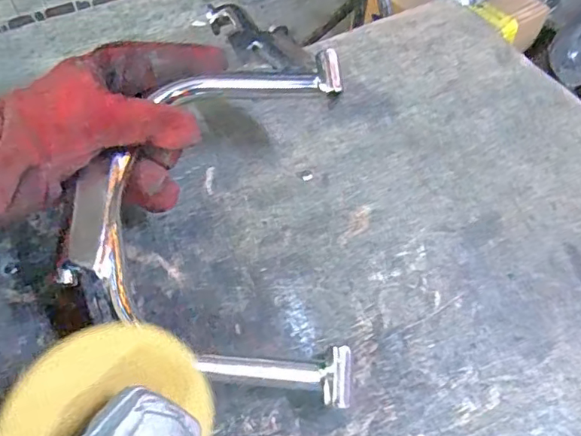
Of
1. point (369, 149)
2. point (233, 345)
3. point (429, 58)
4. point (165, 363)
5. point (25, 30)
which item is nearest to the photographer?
point (165, 363)

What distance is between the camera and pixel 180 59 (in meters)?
0.41

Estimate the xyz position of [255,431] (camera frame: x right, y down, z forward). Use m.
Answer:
(-0.024, 0.147, 0.359)

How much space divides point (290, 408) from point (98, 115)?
0.24 metres

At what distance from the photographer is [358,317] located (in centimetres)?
40.5

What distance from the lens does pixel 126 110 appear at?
35.2cm

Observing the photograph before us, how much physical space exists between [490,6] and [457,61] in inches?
26.27

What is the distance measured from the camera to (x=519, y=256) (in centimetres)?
44.3

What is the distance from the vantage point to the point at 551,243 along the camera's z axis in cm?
45.4

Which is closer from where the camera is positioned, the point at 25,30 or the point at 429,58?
the point at 429,58

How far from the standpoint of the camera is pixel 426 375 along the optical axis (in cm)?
38.3

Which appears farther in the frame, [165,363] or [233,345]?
[233,345]

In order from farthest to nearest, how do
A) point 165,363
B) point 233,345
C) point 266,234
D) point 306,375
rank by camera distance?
point 266,234 → point 233,345 → point 306,375 → point 165,363

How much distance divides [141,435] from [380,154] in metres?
0.34

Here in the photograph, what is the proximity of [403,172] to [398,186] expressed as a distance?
1.8 centimetres

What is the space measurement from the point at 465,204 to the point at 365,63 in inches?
8.28

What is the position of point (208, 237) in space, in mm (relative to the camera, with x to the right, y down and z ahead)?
(-69, 16, 443)

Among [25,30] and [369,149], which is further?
[25,30]

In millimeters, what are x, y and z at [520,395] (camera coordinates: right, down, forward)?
(166, 129, 377)

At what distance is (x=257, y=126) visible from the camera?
1.693 ft

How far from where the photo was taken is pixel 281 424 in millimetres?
362

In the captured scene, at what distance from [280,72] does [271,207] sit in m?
0.12

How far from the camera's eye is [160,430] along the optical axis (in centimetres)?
26.2
